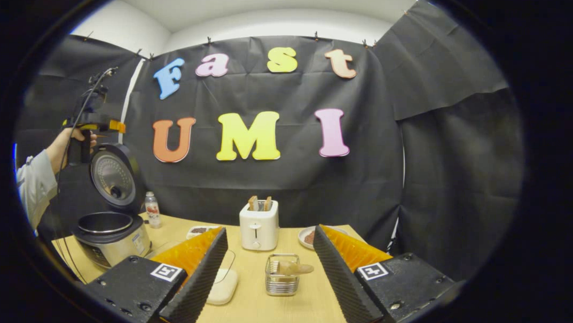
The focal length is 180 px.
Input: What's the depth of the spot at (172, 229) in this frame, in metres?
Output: 0.599 metres
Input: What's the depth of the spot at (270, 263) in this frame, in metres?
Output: 0.328 metres
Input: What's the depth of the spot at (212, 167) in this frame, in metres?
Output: 0.886 metres
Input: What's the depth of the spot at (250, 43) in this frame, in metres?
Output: 0.954 metres
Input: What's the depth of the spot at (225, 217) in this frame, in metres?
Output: 0.896 metres
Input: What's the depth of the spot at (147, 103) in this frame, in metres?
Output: 0.805 metres
